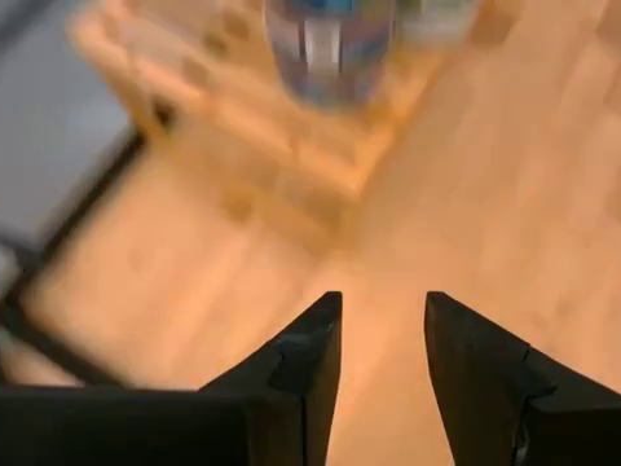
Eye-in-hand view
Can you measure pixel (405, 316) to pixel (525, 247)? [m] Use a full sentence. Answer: distance from pixel (405, 316) to pixel (525, 247) is roughly 0.154 m
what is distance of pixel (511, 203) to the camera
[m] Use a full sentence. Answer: The camera is separated from pixel (511, 203) by 0.454 m.
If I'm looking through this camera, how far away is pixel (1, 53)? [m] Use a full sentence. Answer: The distance between the lens and pixel (1, 53) is 0.507 m.
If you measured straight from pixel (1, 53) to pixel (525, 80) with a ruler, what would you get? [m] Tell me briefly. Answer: Straight-line distance, pixel (1, 53) to pixel (525, 80): 0.624 m.
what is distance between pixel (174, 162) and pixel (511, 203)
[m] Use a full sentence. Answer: Between pixel (174, 162) and pixel (511, 203), the distance is 0.377 m.
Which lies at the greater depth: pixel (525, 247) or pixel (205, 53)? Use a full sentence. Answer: Of pixel (525, 247) and pixel (205, 53), the more distant from the viewpoint is pixel (525, 247).
